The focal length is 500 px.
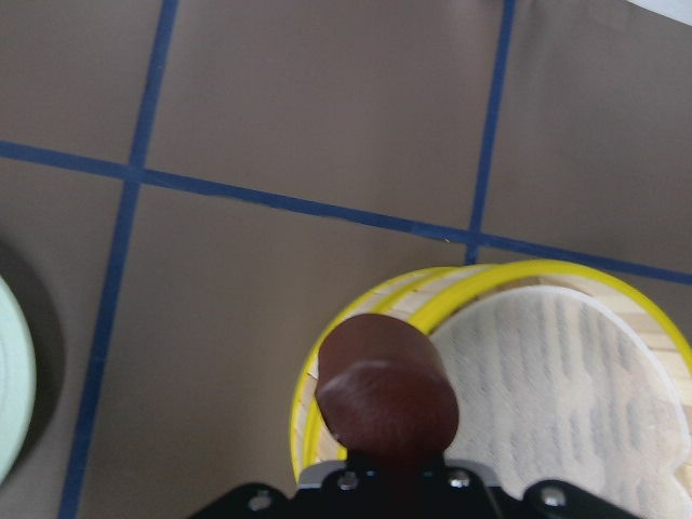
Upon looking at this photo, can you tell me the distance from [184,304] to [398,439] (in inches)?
8.92

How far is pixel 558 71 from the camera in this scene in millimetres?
411

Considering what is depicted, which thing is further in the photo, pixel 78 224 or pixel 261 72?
pixel 261 72

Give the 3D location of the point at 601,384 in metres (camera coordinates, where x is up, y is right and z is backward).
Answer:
(-0.075, 0.150, -0.298)

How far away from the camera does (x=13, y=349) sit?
0.29 meters

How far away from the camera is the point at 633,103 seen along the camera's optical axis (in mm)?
429

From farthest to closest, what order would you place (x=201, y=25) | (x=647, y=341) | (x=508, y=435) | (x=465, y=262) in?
(x=465, y=262) → (x=201, y=25) → (x=647, y=341) → (x=508, y=435)

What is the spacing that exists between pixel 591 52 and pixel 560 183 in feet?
0.39

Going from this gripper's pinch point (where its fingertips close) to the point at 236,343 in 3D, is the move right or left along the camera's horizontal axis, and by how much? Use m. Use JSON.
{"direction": "left", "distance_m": 0.087}

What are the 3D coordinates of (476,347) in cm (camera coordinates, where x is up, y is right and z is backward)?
(-4.9, 6.9, -27.5)

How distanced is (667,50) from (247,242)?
0.41 m

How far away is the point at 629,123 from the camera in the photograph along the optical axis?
42.7 cm

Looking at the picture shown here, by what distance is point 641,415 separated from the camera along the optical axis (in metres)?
0.30

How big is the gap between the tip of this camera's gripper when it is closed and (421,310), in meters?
0.11

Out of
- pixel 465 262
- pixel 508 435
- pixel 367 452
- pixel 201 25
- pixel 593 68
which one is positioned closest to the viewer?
pixel 367 452

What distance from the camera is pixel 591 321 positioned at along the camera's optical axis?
29.6 centimetres

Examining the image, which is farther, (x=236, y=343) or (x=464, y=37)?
(x=464, y=37)

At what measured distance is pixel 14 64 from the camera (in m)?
0.30

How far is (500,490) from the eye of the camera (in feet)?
0.36

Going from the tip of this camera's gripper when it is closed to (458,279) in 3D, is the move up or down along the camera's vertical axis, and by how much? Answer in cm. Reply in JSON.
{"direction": "up", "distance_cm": 4.7}

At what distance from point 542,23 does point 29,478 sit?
0.49 m

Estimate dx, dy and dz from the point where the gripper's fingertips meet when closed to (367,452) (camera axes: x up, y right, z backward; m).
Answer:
(0.008, -0.008, 0.029)

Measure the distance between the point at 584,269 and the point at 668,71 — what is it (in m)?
0.28

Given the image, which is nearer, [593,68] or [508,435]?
[508,435]

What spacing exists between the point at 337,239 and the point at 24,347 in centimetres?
20.2

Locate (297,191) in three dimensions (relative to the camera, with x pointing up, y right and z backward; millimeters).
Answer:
(46, -37, -347)

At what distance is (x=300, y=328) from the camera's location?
0.34 meters
